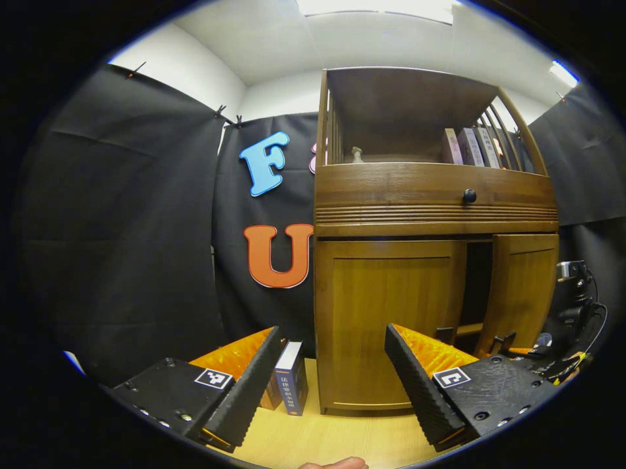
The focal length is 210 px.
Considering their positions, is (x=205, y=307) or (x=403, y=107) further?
(x=205, y=307)

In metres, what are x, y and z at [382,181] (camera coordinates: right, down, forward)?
(0.120, -0.107, 0.340)

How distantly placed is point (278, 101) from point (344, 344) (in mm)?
1749

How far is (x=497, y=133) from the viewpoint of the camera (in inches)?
15.25

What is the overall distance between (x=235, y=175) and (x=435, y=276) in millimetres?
894

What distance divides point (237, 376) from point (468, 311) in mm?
411

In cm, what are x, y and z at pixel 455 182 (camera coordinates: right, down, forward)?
(25.7, -11.0, 30.6)

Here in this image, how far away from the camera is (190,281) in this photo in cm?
68.7

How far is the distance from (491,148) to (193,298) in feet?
4.02

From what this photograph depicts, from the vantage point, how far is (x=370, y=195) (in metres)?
0.34

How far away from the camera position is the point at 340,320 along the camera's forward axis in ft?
1.15

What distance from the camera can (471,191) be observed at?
281 mm

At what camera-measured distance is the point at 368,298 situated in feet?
1.11

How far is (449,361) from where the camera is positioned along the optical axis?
0.238ft

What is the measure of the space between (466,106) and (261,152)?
0.89 m

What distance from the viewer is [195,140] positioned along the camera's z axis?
2.322 ft

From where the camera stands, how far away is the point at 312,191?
81.5 cm

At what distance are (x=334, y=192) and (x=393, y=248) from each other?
0.492 feet

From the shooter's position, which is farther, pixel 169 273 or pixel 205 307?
pixel 205 307

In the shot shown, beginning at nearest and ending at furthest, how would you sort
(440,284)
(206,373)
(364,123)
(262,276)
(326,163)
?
(206,373)
(440,284)
(326,163)
(364,123)
(262,276)

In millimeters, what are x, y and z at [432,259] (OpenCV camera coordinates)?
(204, 49, 313)

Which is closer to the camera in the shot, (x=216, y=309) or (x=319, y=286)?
(x=319, y=286)

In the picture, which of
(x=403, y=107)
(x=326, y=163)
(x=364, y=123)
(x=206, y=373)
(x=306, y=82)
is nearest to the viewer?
(x=206, y=373)
